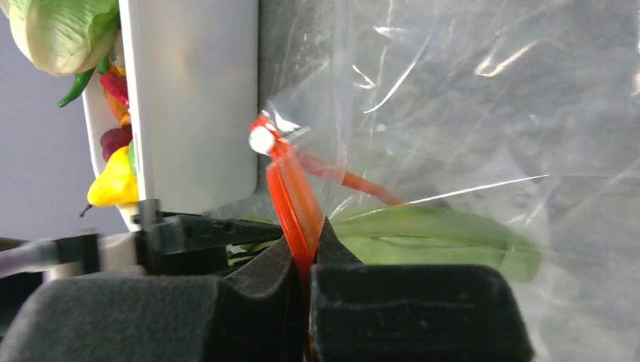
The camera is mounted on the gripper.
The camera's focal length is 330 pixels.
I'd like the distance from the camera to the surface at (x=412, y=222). 0.250 metres
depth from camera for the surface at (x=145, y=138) 0.286 metres
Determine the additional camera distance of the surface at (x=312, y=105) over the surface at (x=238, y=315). 0.288 metres
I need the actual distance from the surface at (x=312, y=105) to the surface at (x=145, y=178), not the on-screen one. 0.170 metres
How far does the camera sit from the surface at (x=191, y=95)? 0.317 metres
